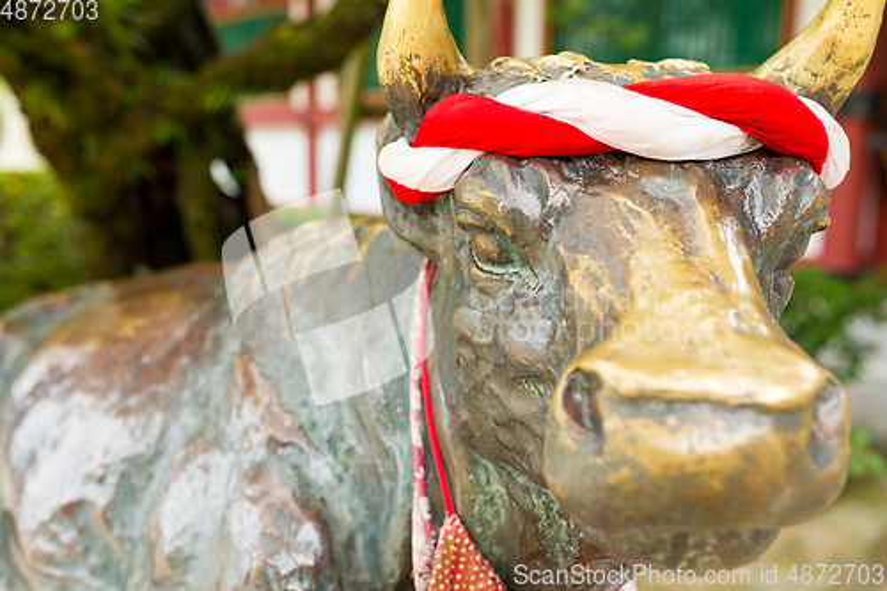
approx. length of the red and white cloth at pixel (614, 128): 34 centimetres
the red and white cloth at pixel (614, 128) camera range: 69 centimetres
